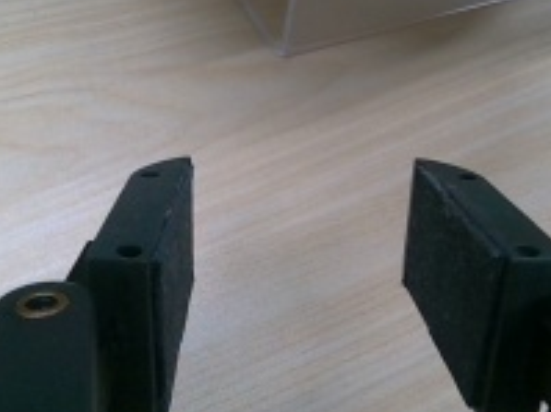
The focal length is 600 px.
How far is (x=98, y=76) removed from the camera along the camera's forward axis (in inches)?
7.69

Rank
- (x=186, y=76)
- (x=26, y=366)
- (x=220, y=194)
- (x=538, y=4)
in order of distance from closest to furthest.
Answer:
1. (x=26, y=366)
2. (x=220, y=194)
3. (x=186, y=76)
4. (x=538, y=4)

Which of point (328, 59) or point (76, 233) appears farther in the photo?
point (328, 59)

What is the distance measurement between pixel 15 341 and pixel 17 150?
12.3 centimetres

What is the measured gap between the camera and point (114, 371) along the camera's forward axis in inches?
3.21

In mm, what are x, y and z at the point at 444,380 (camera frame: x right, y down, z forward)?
(43, 45, 155)

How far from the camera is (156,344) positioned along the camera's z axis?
82 mm

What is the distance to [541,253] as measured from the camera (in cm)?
7.7

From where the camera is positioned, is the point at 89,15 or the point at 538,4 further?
the point at 538,4

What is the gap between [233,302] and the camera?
0.158m

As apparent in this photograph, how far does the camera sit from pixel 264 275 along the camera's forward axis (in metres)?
0.164

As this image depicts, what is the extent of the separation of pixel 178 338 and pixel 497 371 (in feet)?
0.151

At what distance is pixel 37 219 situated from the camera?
164mm

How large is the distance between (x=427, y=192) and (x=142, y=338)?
0.170 feet

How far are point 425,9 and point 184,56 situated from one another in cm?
9.1

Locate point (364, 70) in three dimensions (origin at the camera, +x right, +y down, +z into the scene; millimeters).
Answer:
(31, -48, 212)

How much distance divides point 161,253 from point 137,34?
5.71 inches

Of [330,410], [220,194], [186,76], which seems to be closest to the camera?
[330,410]

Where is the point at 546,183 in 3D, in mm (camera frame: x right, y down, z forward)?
(87, -7, 195)

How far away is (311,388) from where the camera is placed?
149 mm

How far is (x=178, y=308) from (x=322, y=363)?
0.070 m

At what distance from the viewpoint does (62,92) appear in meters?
0.189

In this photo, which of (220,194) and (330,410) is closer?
(330,410)
